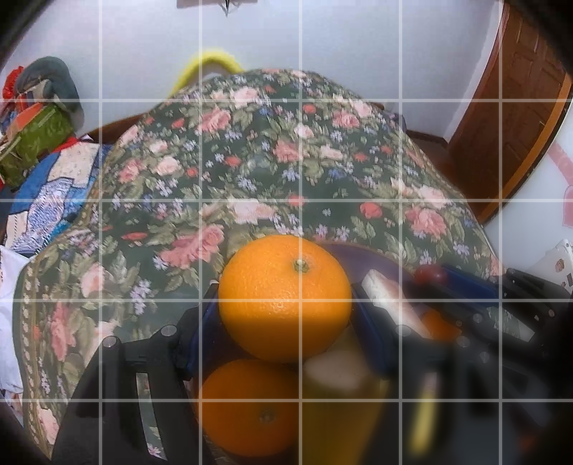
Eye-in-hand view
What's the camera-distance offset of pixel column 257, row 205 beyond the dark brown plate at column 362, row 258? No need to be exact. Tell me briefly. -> Around 75 mm deeper.
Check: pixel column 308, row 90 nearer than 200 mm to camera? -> No.
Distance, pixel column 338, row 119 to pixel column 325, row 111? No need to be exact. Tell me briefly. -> I get 32 mm.
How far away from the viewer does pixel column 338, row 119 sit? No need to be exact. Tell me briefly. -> It's 386 mm away.
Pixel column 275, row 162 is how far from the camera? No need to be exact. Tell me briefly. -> Approximately 308 mm.
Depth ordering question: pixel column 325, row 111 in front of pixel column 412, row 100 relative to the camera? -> Yes.
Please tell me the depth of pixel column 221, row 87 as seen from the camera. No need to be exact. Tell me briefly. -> Estimated at 362 mm.
